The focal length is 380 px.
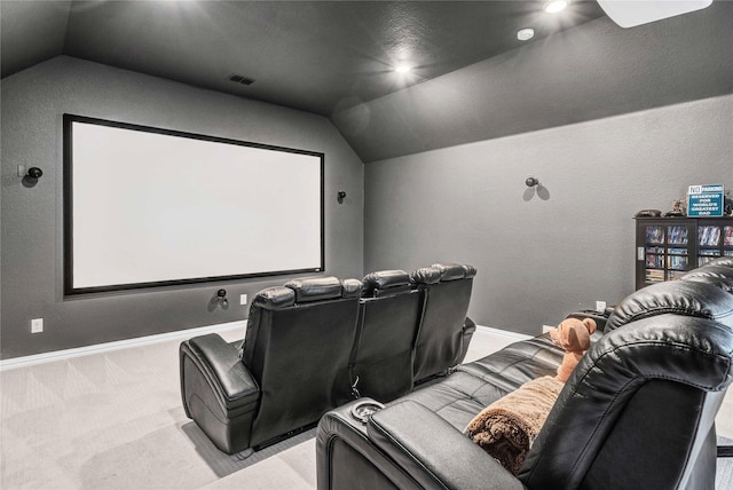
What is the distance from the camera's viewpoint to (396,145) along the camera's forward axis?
221 inches

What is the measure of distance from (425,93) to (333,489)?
423 cm

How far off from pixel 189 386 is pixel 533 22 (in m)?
3.60

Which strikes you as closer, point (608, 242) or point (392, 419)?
point (392, 419)

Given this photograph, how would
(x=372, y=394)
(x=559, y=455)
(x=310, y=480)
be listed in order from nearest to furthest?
(x=559, y=455) < (x=310, y=480) < (x=372, y=394)

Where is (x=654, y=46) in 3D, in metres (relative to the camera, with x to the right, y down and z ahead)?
(2.26, -1.56, 2.97)

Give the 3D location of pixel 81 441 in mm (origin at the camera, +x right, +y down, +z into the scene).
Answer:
(-1666, 1150, 2213)

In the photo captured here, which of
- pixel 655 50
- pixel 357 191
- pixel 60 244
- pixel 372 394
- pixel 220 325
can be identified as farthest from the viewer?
pixel 357 191

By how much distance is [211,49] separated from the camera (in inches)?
139

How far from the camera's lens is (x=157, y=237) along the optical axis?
166 inches

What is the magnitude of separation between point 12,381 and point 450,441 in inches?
150

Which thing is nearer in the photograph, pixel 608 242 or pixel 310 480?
pixel 310 480

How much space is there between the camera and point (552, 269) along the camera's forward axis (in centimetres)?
412

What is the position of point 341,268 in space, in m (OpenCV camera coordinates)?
(-0.40, 0.38, 6.13)

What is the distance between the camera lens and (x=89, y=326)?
12.6ft

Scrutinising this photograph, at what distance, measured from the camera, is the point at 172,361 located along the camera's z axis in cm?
360

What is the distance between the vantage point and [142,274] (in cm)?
415

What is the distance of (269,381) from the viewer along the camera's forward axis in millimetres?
1919

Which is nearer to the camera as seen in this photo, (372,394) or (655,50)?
(372,394)

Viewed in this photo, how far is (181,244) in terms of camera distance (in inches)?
174

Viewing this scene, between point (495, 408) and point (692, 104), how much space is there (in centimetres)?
356

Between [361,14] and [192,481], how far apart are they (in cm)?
320

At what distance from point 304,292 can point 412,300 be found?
0.85 m
